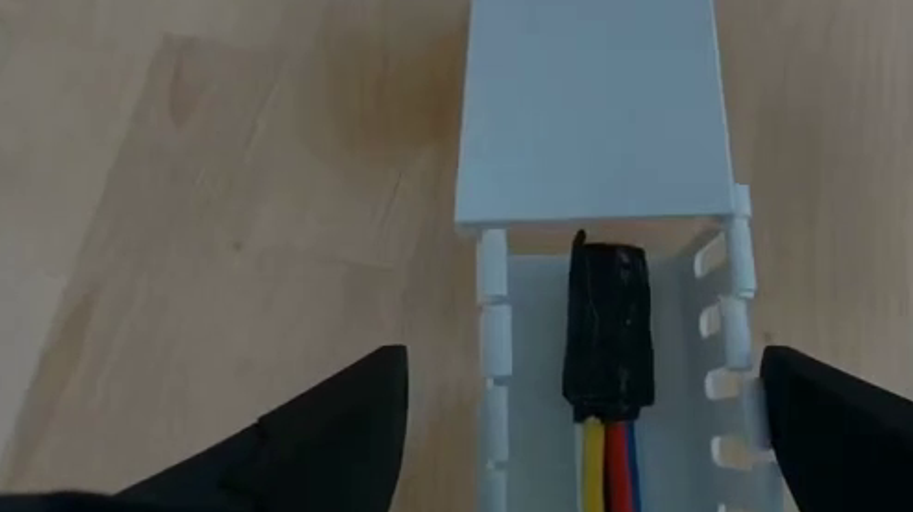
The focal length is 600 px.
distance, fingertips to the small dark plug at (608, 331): 0.009 m
